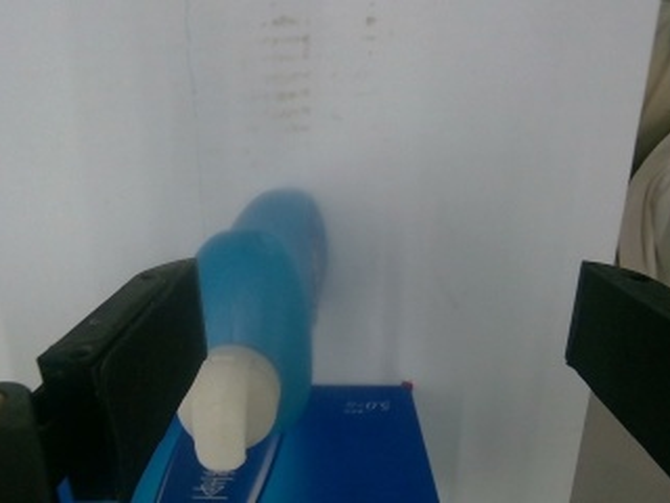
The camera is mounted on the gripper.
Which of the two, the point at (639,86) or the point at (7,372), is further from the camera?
point at (7,372)
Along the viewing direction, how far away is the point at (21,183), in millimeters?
332
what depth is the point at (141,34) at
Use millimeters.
306
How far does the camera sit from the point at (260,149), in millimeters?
324
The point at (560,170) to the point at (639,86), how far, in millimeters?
76
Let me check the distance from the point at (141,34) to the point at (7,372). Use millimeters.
288
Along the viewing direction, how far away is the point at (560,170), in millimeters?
325
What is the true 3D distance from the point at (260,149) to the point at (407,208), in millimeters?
114
